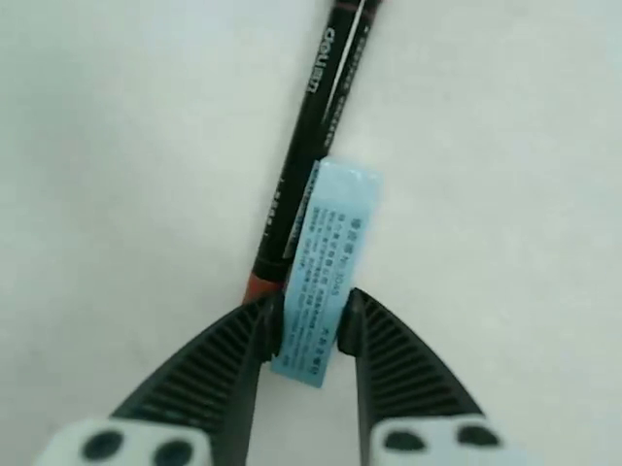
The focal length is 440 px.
lens-to-blue-labelled eraser located at 325,263 distance (centimeters)	12.4
lens-to-surface at 126,55 distance (centimeters)	12.9
lens-to-surface at 282,364 distance (centimeters)	13.2
lens-to-surface at 590,184 distance (centimeters)	12.4
lens-to-surface at 356,113 distance (centimeters)	12.7
lens-to-surface at 431,150 distance (centimeters)	12.7
measured depth of the surface at 309,53 (centimeters)	12.4
the surface at 283,109 observed depth (centimeters)	12.8
